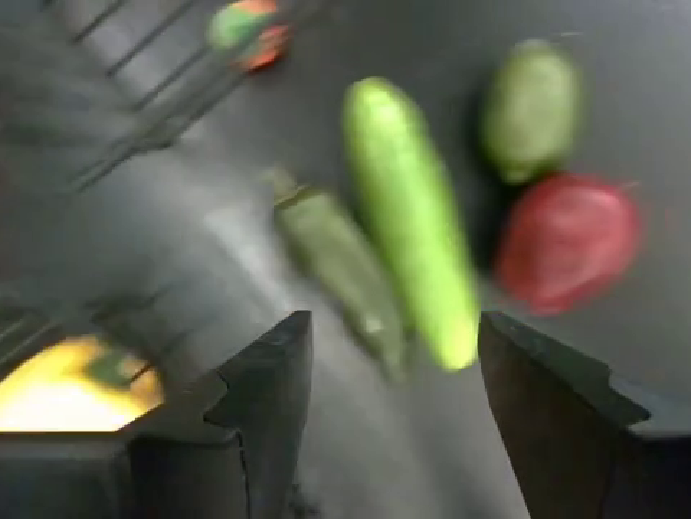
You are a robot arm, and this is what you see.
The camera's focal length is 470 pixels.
[request] Would the gripper have to move left to line up with the red pepper @ (x=572, y=240)? Write 1 for yes and 0 for no.
[reply] 0
[request] Which lateral direction increases the gripper's distance from the green fruit @ (x=533, y=101)?
[reply] Left
[request] Moving the green fruit @ (x=533, y=101) toward the red pepper @ (x=572, y=240): up or down, as seen in the picture?
[reply] Down
